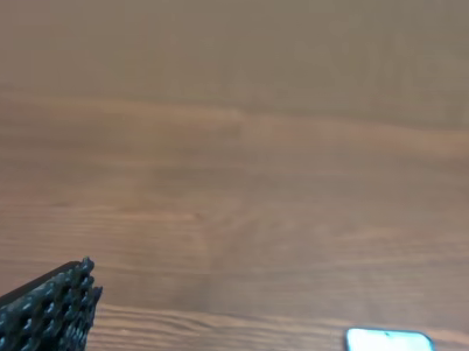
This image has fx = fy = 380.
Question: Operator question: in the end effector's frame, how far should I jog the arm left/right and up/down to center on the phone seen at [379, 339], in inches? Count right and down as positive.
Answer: 3.7, 9.0

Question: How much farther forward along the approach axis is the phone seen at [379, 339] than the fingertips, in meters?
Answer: 0.157

